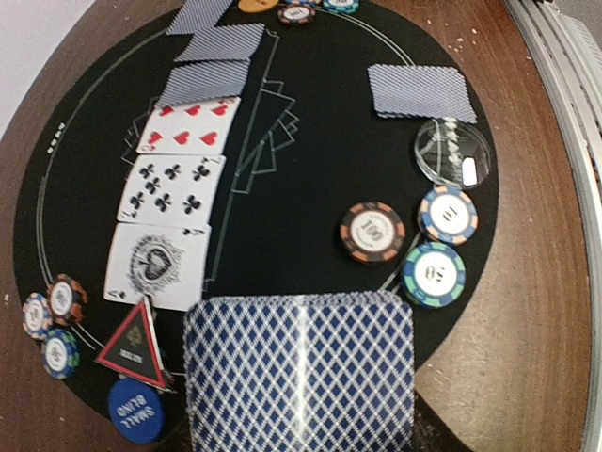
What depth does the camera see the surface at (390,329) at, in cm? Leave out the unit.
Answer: 6.8
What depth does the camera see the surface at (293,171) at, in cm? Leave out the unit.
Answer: 22.4
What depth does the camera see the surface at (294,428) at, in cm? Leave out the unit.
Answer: 6.1
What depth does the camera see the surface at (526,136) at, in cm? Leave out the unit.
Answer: 22.3
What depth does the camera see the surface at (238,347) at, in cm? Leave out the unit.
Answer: 6.5
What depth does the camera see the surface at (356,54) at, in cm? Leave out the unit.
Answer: 26.1
